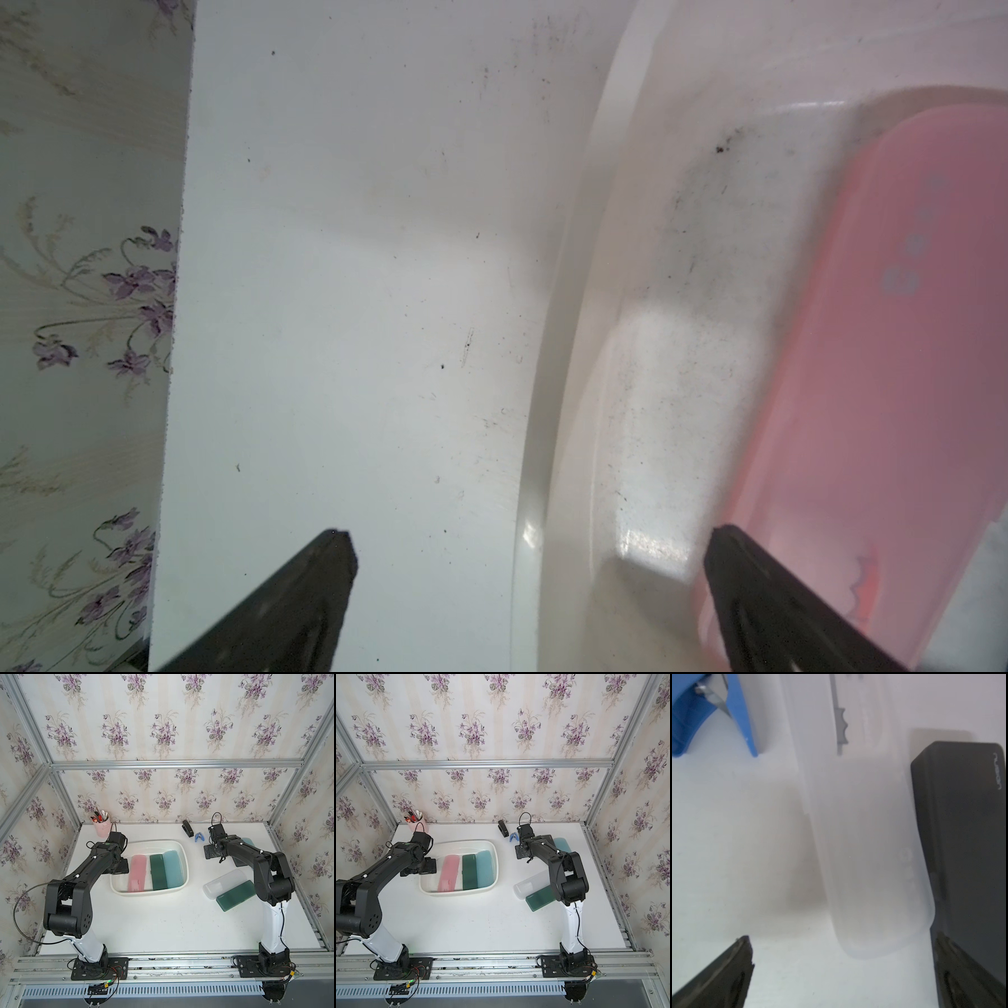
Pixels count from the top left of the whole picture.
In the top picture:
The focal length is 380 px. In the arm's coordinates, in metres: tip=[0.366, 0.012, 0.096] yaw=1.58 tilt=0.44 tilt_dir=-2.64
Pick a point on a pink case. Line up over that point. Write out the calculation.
Pink case: pixel (932, 349)
Spot straight below the gripper: (541, 521)
Error right in the picture ≈ 0.139 m
Error up in the picture ≈ 0.040 m
Picture right, in the arm's axes = (cos(yaw), sin(yaw)) = (cos(1.58), sin(1.58)) = (-0.009, 1.000)
Picture up, in the arm's axes = (-sin(yaw), cos(yaw)) = (-1.000, -0.009)
Move = error right · picture right + error up · picture up = 0.139 · (-0.009, 1.000) + 0.040 · (-1.000, -0.009) = (-0.041, 0.139) m
Target = tip + move = (0.366, 0.012) + (-0.041, 0.139) = (0.325, 0.151) m
Length of the move = √((-0.041)² + 0.139²) = 0.145 m
Lined up before moving (within 0.02 m)? 0.145 ≥ 0.02, so no
